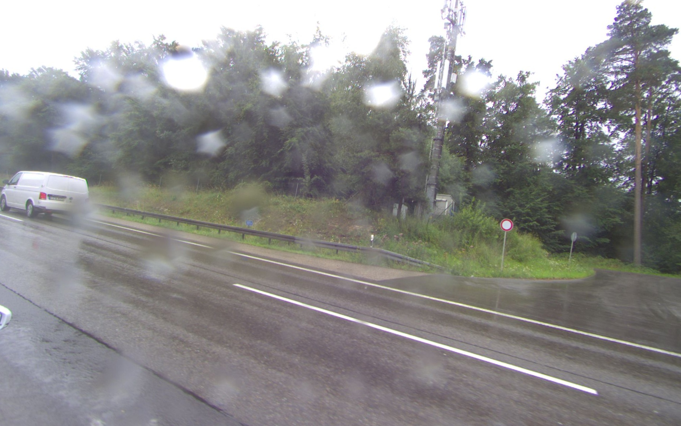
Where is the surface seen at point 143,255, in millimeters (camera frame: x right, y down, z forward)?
(-5219, 1097, 9308)

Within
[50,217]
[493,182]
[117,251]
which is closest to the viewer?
[117,251]

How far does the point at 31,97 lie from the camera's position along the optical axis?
51167 mm

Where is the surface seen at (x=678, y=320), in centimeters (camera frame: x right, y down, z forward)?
(978, 299, 1008)

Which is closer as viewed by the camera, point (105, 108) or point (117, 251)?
point (117, 251)

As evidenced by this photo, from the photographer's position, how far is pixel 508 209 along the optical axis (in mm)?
47586

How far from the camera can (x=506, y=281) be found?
14.6m

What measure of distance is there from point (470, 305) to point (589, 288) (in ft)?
35.1

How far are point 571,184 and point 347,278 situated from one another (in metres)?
41.9

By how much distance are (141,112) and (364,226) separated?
31020 millimetres

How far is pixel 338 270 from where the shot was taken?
11.7 m

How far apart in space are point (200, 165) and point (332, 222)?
24.8 meters

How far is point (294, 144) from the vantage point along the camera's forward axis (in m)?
24.6

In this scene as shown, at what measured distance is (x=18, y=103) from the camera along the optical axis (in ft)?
161

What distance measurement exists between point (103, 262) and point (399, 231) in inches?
561

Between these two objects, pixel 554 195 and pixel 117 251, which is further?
pixel 554 195

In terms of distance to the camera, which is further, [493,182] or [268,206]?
[493,182]

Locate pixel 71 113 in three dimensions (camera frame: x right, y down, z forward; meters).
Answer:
(-38.48, -13.69, 50.77)

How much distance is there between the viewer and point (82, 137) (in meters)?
51.6

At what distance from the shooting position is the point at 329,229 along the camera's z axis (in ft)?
62.3

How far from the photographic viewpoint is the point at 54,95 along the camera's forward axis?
1867 inches

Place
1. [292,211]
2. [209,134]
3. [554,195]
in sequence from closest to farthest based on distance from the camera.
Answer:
[292,211]
[209,134]
[554,195]

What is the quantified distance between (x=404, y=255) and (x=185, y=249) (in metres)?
9.03
